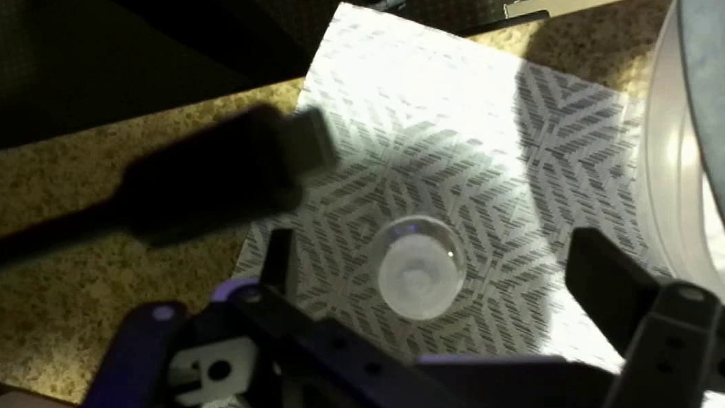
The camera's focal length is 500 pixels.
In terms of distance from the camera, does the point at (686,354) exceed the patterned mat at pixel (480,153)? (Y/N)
N

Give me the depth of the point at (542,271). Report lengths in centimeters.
approx. 23.9 cm

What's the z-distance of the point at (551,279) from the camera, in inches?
approx. 9.4 in

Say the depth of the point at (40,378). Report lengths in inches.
approx. 10.8 in

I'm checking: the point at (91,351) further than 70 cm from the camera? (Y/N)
N

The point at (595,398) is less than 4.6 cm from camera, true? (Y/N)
N

